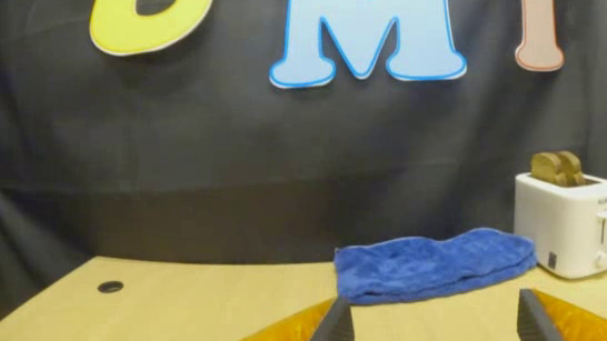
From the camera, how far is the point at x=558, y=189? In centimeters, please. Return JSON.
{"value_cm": 48.8}

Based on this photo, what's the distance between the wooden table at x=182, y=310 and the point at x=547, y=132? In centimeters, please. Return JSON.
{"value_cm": 88.4}

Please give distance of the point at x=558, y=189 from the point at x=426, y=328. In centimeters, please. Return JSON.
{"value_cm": 34.9}

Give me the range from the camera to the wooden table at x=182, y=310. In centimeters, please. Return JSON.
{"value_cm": 56.9}

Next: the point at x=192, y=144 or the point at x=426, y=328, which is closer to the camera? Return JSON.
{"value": "point at x=426, y=328"}

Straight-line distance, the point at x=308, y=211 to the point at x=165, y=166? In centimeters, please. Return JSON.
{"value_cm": 32.7}

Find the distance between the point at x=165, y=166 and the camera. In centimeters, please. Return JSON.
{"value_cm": 72.9}

